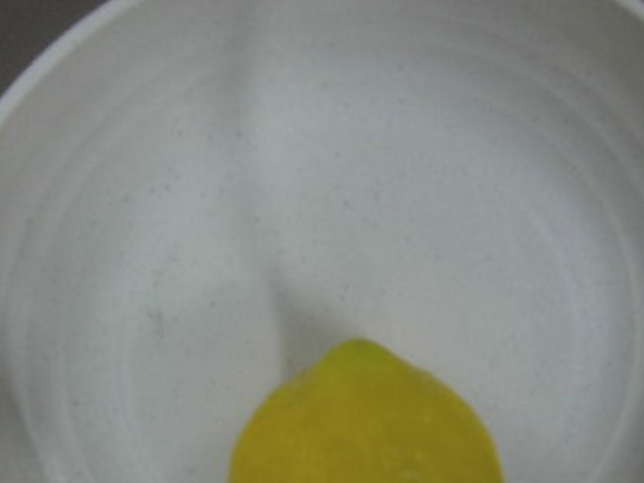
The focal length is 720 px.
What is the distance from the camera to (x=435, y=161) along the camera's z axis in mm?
169

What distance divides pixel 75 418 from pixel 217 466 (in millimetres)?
37

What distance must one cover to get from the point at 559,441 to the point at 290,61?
11.9 cm

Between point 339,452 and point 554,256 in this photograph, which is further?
point 554,256

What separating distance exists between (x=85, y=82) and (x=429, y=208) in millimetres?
81

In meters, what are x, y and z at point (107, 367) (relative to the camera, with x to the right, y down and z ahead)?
(-0.051, 0.030, 0.169)

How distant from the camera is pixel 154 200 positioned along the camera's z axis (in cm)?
16.2

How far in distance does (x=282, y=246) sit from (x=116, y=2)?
0.06 meters

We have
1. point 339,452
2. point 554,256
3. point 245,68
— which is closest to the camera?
point 339,452

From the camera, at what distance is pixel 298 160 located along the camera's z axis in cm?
16.5

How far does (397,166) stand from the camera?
0.17 meters

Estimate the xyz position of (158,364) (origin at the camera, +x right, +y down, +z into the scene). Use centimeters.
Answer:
(-3.9, 2.9, 17.0)

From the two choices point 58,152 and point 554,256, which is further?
point 554,256

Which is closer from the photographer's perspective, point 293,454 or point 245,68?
point 293,454

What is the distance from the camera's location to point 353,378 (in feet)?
0.47

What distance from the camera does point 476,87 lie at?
0.16 m

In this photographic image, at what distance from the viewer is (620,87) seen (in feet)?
0.53

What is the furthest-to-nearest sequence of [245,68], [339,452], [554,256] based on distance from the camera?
[554,256]
[245,68]
[339,452]

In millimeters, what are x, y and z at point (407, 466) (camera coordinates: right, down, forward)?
(16, 41, 130)

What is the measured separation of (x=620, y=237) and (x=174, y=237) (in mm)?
107

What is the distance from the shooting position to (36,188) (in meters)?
0.15

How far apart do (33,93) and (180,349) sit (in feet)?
0.22

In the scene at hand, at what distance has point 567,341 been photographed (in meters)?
0.18
